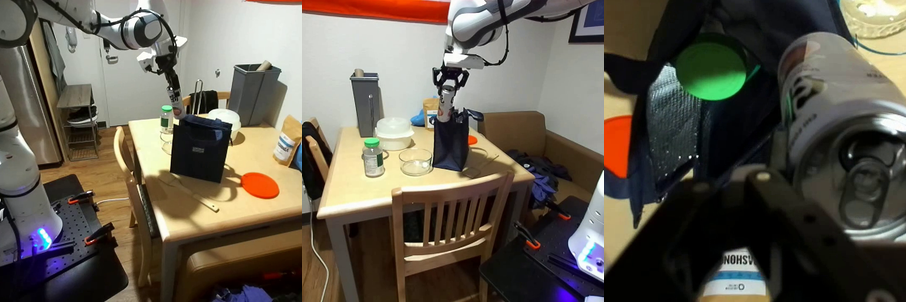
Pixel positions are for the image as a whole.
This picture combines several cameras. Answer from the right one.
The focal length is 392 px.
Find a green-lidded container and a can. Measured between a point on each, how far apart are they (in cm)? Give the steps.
Green-lidded container: pixel (711, 69), depth ≈ 32.4 cm
Can: pixel (834, 77), depth ≈ 17.2 cm
Difference in the image plane ≈ 8.3 cm
Depth difference = 32.4 - 17.2 = 15.2 cm
Straight-line distance = sqrt(difference in the image plane^2 + depth difference^2) = sqrt(8.3^2 + 15.2^2) = 17.3 cm
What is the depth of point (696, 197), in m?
0.110
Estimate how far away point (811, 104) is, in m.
0.156
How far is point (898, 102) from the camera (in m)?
0.148
